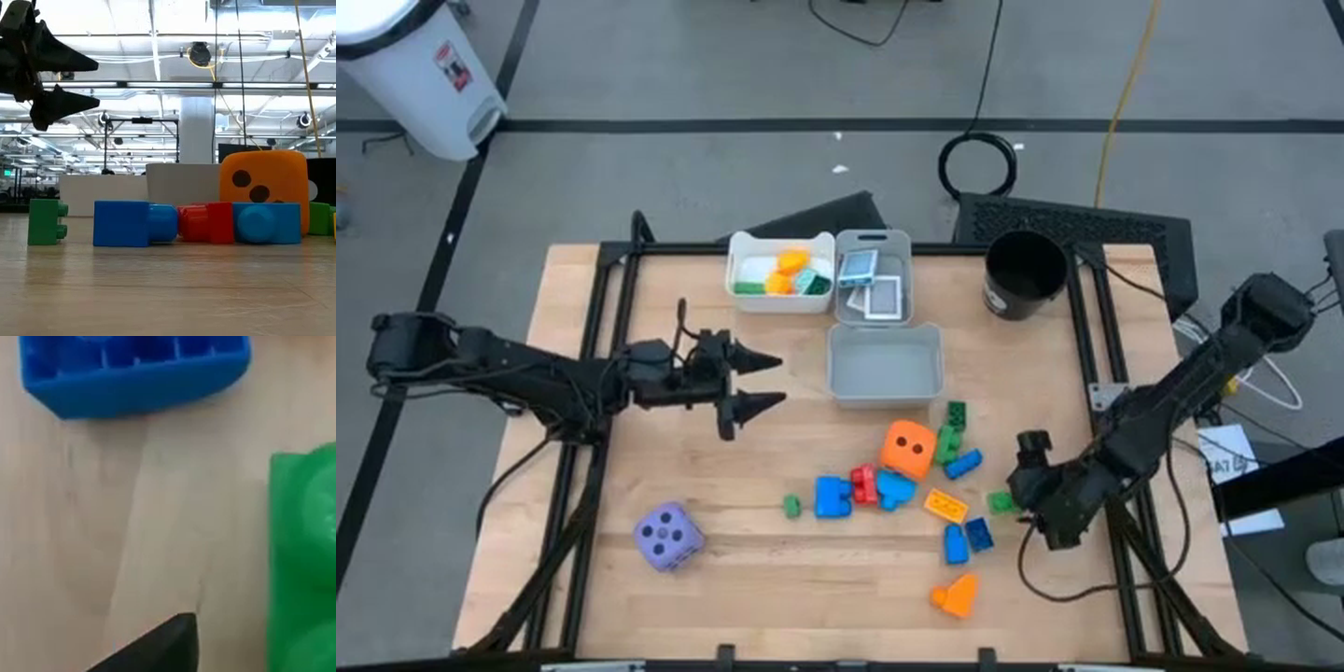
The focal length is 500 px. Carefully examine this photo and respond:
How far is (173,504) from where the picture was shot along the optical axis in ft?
0.420

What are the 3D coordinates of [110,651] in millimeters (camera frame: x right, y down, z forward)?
(-14, 36, 125)

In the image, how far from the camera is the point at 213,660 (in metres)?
0.118

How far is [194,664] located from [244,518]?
40 mm

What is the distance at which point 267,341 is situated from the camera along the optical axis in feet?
0.427

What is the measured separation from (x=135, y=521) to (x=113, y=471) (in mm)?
14

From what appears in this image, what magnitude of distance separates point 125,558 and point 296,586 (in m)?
0.050

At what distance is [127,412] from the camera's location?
0.132 metres

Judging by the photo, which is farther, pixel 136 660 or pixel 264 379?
pixel 264 379

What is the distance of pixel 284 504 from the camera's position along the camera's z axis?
0.086m

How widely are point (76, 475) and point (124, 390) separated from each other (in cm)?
2.8

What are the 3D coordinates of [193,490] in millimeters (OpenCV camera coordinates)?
(7, -3, 127)

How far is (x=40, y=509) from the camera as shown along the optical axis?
136 millimetres

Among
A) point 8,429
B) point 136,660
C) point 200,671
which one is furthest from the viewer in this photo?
point 8,429

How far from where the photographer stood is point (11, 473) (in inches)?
5.51

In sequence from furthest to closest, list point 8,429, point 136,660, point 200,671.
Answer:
point 8,429, point 200,671, point 136,660

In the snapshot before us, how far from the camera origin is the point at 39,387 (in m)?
0.114

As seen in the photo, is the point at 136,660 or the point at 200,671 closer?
the point at 136,660

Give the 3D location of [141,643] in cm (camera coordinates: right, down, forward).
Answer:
(-0.5, 2.5, 9.0)

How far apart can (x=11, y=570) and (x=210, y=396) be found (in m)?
0.066

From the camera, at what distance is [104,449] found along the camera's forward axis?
0.444ft
